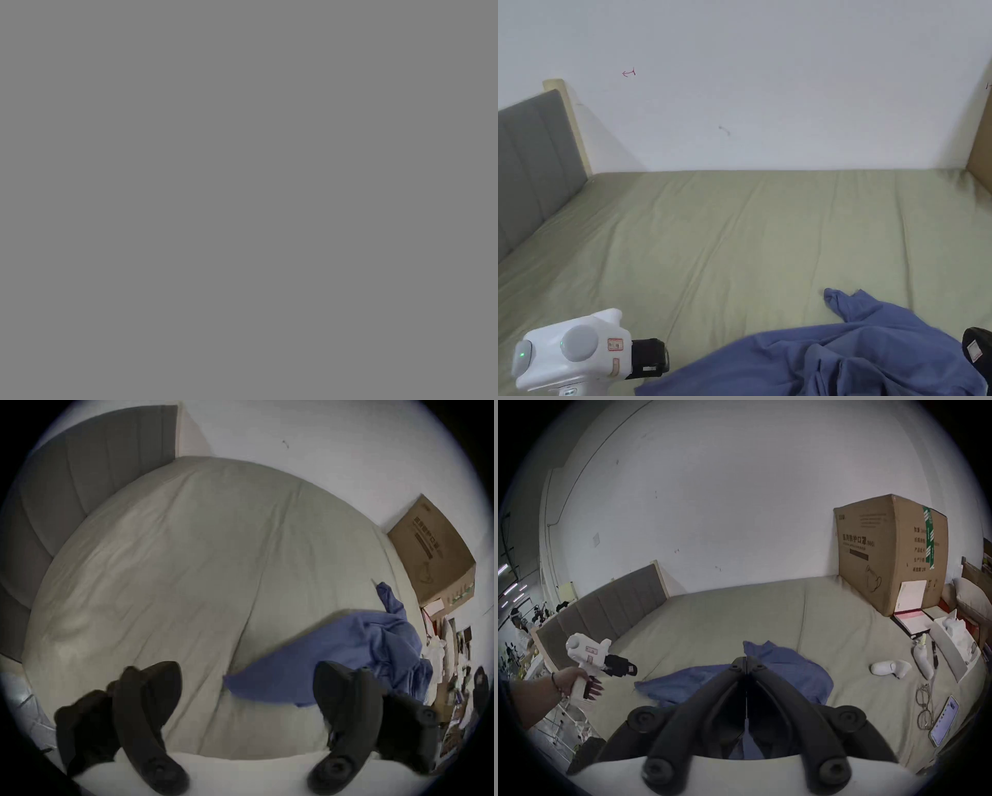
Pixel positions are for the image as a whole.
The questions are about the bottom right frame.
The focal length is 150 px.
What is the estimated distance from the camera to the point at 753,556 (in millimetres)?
1041

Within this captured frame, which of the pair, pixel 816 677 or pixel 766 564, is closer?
pixel 816 677

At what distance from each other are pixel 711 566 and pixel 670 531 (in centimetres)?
49.2

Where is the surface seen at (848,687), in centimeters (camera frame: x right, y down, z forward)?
(25.7, 22.2, 25.9)

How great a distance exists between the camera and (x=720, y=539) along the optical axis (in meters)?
1.026

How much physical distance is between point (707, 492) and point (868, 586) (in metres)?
1.194

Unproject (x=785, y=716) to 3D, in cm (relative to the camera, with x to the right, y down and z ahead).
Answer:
(1.8, 5.2, 4.9)

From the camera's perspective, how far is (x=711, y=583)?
1188 millimetres

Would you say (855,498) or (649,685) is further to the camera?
(855,498)

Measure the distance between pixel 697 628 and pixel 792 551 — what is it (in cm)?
79.9

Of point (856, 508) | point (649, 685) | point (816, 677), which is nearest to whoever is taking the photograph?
point (816, 677)

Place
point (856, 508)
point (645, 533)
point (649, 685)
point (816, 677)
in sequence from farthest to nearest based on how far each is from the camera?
point (645, 533) → point (856, 508) → point (649, 685) → point (816, 677)

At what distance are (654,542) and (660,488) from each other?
499mm

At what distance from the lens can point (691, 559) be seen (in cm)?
113.1

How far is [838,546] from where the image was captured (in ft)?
2.915

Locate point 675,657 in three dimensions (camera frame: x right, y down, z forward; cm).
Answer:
(-26.6, 22.9, 49.5)

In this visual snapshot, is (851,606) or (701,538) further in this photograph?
(701,538)

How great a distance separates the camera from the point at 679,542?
1.083m

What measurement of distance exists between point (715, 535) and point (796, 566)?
638mm

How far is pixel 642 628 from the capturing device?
788 millimetres

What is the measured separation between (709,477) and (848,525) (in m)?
1.002

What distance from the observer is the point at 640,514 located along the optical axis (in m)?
1.005

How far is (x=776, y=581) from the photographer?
107.0cm
